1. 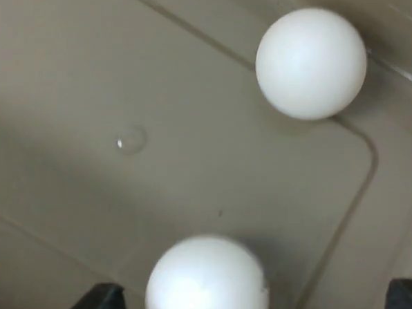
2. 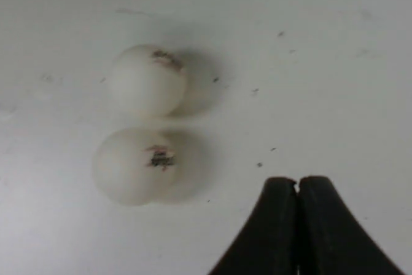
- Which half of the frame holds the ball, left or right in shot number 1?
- right
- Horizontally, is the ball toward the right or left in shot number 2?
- left
